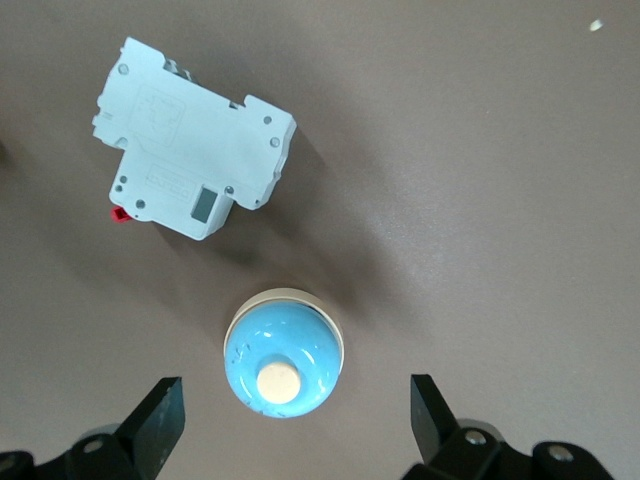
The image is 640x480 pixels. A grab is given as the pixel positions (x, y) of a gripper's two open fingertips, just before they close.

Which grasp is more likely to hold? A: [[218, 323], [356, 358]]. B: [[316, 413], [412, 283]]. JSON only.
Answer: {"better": "A", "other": "slips"}

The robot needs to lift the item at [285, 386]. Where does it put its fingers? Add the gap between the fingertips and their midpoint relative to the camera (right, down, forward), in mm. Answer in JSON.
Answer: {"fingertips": [[211, 330], [362, 360]], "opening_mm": 81, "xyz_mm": [-18, 55, 202]}

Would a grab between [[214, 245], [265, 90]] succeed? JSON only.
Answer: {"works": true}

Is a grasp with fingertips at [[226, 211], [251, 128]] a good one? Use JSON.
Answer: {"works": false, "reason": "too_narrow"}

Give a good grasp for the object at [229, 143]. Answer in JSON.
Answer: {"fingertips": [[196, 50], [198, 242]]}

